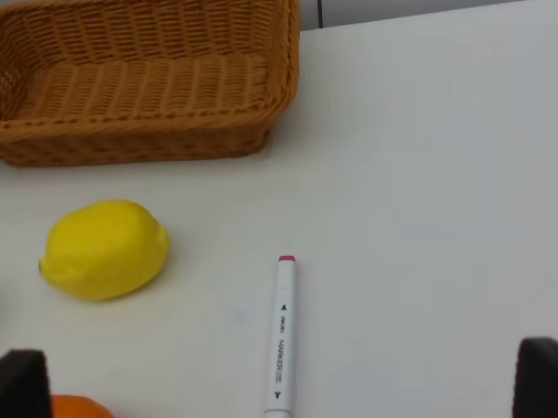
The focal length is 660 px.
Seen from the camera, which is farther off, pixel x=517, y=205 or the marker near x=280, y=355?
Given pixel x=517, y=205 and the marker near x=280, y=355, the farther one from the lens is pixel x=517, y=205.

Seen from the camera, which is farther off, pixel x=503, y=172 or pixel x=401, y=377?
Given pixel x=503, y=172 and pixel x=401, y=377, the farther one from the lens is pixel x=503, y=172.

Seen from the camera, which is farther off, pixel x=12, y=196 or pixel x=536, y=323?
Given pixel x=12, y=196 and pixel x=536, y=323, the farther one from the lens is pixel x=12, y=196.

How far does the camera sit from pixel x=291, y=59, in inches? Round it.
The range from the camera to pixel x=291, y=59 is 21 inches.

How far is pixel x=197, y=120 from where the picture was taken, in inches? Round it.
In camera coordinates, pixel x=197, y=120 has a depth of 20 inches.

